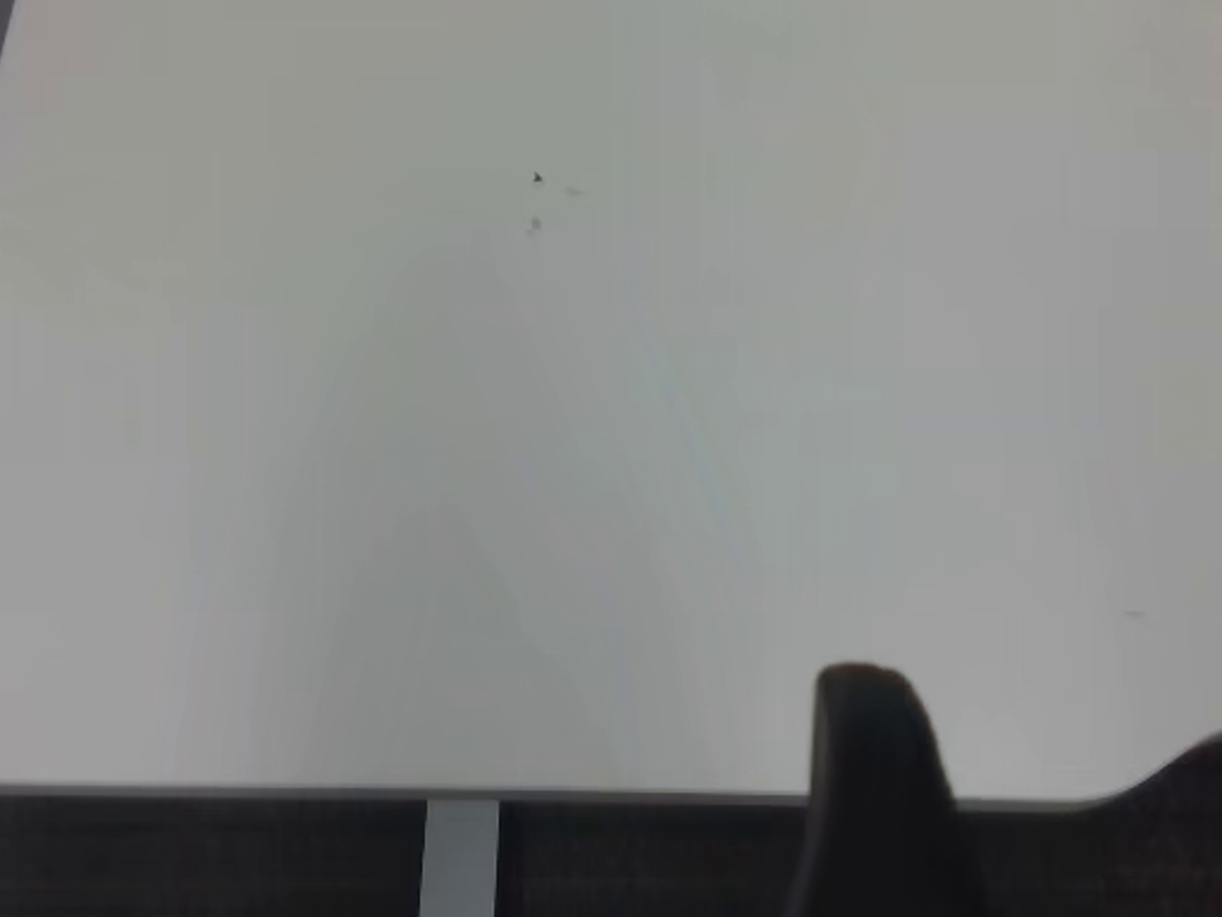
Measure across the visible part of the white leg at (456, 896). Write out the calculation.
Actual span ≈ 6.1 cm
Edge pixels: (421, 895), (495, 898)
Apparent span = √((495 - 421)² + (898 - 895)²) = 74 px
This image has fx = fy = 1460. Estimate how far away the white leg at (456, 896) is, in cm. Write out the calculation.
Distance = focal length × actual span / apparent span = 1460 × 6.1 / 74 = 120.4 cm
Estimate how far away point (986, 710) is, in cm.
47.7
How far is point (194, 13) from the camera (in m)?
0.609
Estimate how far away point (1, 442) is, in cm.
52.3
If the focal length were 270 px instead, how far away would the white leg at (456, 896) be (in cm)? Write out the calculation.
Distance = focal length × actual span / apparent span = 270 × 6.1 / 74 = 22.3 cm
